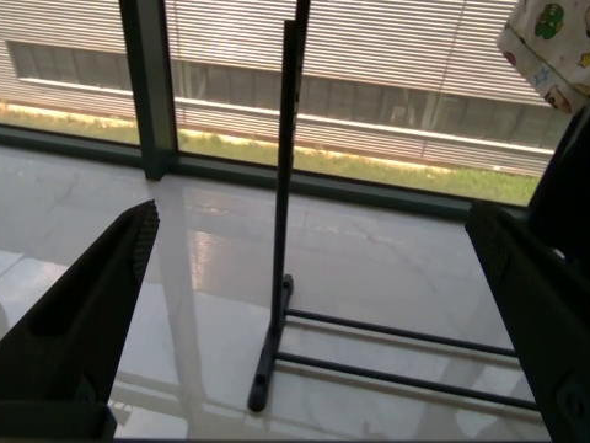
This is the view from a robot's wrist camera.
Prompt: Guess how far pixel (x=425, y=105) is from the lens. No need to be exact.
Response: That's 4 ft.

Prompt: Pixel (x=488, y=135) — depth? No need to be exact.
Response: Looks like 4 ft.

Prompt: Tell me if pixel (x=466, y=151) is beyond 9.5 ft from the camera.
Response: No

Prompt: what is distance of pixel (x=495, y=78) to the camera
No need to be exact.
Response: Somewhere near 4 ft.

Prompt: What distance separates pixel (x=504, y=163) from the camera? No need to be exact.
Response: Somewhere near 4 ft.

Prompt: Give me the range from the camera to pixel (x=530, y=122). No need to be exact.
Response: Its depth is about 4 ft.

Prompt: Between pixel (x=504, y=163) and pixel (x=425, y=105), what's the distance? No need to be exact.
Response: Approximately 1 ft.

